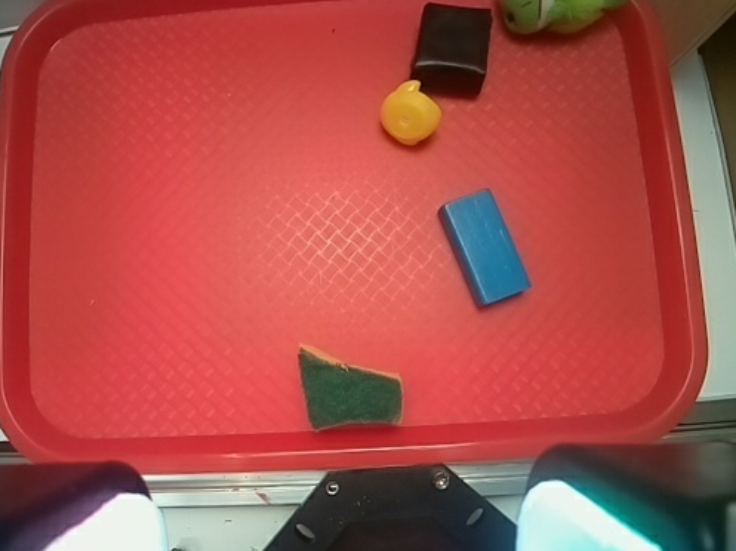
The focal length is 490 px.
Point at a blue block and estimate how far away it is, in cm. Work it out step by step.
Pixel: (482, 248)
Endpoints: (462, 197), (505, 298)
Size in the image = √((505 - 462)² + (298 - 197)²) = 110 px
Physical size ≈ 6.1 cm
Distance = focal length · physical size / size in the image = 490 · 6.1 / 110 = 27.2 cm
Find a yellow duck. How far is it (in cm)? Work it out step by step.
Pixel: (409, 114)
Endpoints: (391, 93), (427, 137)
Size in the image = √((427 - 391)² + (137 - 93)²) = 57 px
Physical size ≈ 3.2 cm
Distance = focal length · physical size / size in the image = 490 · 3.2 / 57 = 27.5 cm
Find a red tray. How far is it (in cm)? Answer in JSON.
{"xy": [172, 222], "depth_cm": 29.8}
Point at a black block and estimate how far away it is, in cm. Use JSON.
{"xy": [450, 51], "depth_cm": 27.5}
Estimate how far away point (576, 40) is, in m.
0.295
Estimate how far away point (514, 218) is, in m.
0.287
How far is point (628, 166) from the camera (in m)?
0.286
